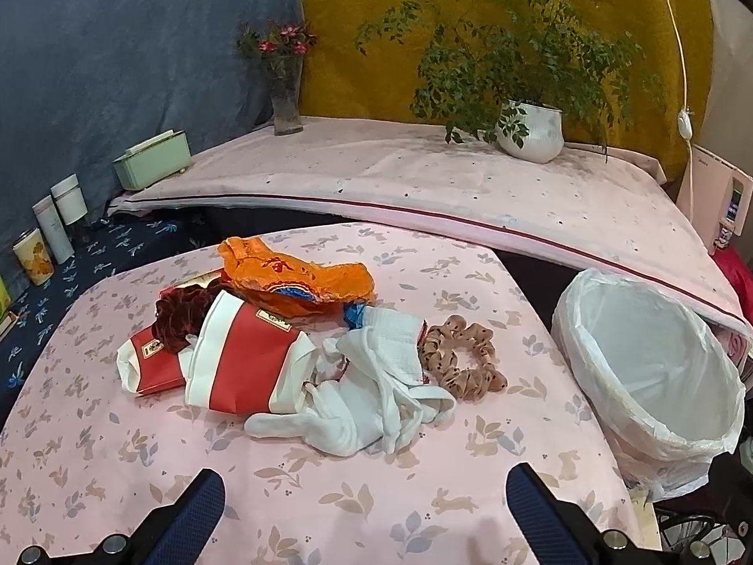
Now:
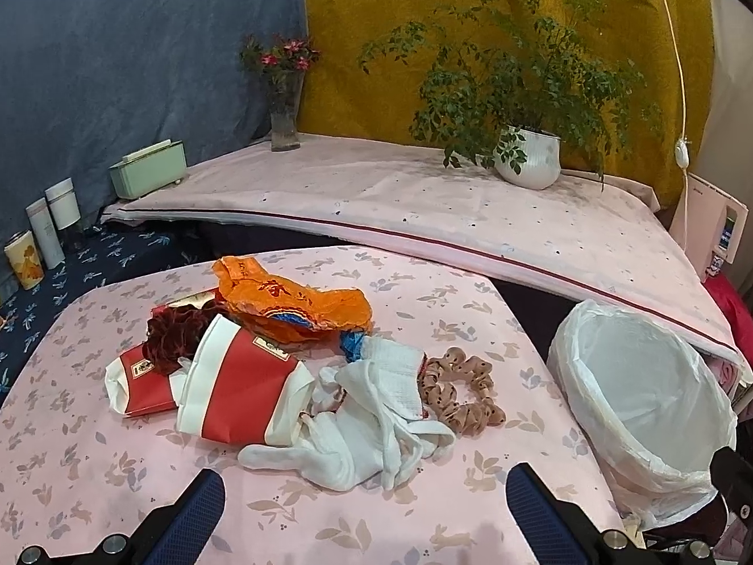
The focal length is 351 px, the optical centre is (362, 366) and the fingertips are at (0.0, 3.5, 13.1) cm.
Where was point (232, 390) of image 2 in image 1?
[237, 362]
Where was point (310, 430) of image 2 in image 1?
[313, 398]
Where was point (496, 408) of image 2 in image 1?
[497, 374]
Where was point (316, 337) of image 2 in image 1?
[320, 311]
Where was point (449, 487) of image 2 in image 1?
[450, 451]
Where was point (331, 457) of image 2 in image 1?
[333, 422]
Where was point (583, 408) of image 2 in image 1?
[586, 375]
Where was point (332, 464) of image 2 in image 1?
[334, 428]
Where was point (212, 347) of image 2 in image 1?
[217, 322]
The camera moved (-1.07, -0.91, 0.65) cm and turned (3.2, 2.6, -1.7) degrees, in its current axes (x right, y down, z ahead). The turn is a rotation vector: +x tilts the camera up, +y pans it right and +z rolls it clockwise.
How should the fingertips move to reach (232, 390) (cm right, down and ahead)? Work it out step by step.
Match in image 1: (237, 362)
Lens distortion: small
Without the rotation = (237, 362) rotated by (-3.2, -2.6, 1.7) degrees = (219, 378)
Disparity in x = 219 - 232 = -13 px
Pixels from centre = 219 - 362 = -143 px
Depth = (focal length × move right - pixels from centre × move ahead) / disparity = (351 × (-1.07) - (-143) × 0.65) / (-13) = (-375.57 - (-92.95)) / (-13) = -282.62 / (-13) = 21.7 cm
Right of the camera ≈ -8.5 cm
Down from the camera ≈ 1.6 cm
From the fingertips = (right, down, depth) - fingertips = (-8.5, 1.6, 21.7) - (0.0, 3.5, 13.1) = (-8.5, -1.9, 8.6) cm
Between the fingers? no
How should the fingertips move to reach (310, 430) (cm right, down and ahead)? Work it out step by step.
Match in image 1: (313, 398)
Lens distortion: too large to triangulate
Depth ≈ 24.6 cm
Right of the camera ≈ -3.8 cm
Down from the camera ≈ 4.6 cm
From the fingertips = (right, down, depth) - fingertips = (-3.8, 4.6, 24.6) - (0.0, 3.5, 13.1) = (-3.8, 1.1, 11.5) cm
Between the fingers? no
